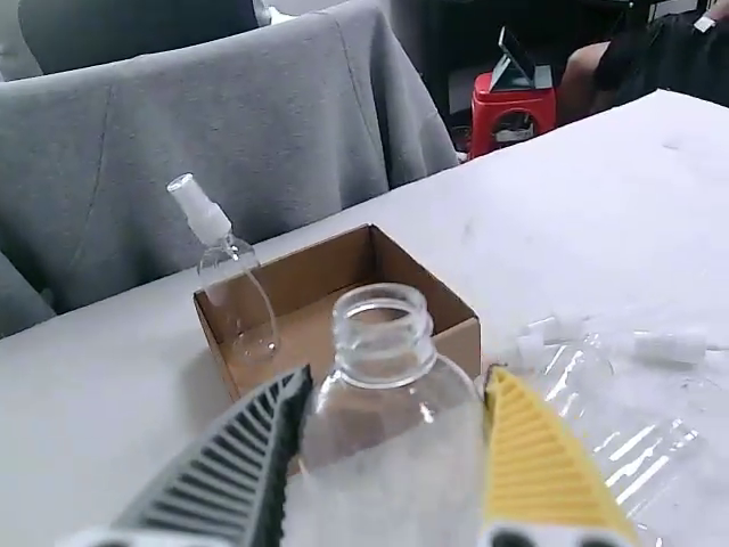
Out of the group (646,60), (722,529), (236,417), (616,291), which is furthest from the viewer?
(646,60)

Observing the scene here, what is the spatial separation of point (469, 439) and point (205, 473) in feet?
0.172

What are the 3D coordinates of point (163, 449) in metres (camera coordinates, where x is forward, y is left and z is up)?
(0.342, 0.134, -0.116)

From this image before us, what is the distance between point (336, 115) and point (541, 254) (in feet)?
0.790

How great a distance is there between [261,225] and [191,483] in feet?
1.509

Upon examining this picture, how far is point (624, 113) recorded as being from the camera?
2.022ft

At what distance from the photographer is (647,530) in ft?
0.831

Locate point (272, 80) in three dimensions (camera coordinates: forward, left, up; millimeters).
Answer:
(467, 84, 176)

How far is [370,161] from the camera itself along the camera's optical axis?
55.9 centimetres

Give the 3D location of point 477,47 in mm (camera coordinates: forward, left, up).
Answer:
(1504, -326, 663)

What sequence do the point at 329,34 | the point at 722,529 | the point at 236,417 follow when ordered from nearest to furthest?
the point at 236,417 < the point at 722,529 < the point at 329,34

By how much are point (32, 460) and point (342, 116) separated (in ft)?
1.279

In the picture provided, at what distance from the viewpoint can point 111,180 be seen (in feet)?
1.482

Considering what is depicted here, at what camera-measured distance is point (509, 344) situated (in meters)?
0.357

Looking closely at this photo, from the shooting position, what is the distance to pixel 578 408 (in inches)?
12.28

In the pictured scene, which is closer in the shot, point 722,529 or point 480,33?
point 722,529

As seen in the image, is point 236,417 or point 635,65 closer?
point 236,417

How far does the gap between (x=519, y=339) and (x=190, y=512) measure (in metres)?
0.310

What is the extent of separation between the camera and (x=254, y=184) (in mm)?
503

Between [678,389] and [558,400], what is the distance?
0.233ft

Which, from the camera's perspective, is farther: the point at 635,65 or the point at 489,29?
the point at 489,29

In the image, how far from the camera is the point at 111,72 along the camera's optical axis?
416 mm

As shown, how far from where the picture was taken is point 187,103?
444 mm
